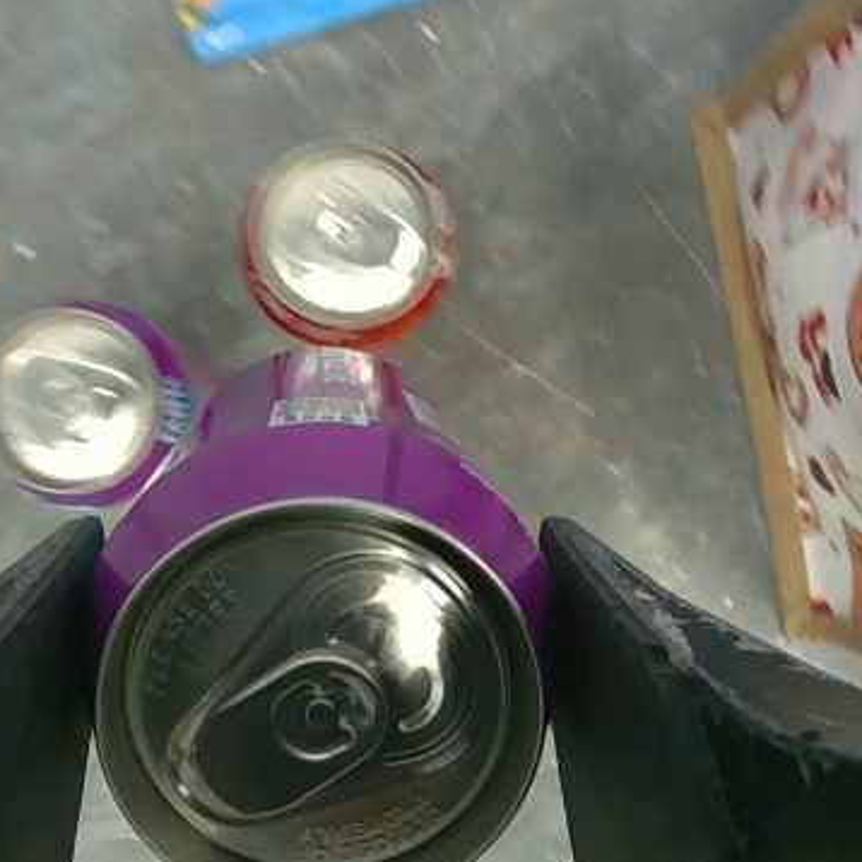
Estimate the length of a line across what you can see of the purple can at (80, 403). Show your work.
True size ≈ 6.0 cm
Opposite edges: (13, 471), (156, 328)
Apparent size = √((156 − 13)² + (471 − 328)²) = 202 px
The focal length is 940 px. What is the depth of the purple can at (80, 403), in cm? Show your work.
Distance = focal length × true size / apparent size = 940 × 6.0 / 202 = 27.9 cm
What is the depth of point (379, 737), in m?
0.111
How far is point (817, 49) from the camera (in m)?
0.280
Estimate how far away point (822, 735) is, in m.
0.067
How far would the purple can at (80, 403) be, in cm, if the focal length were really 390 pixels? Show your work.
Distance = focal length × true size / apparent size = 390 × 6.0 / 202 = 11.6 cm
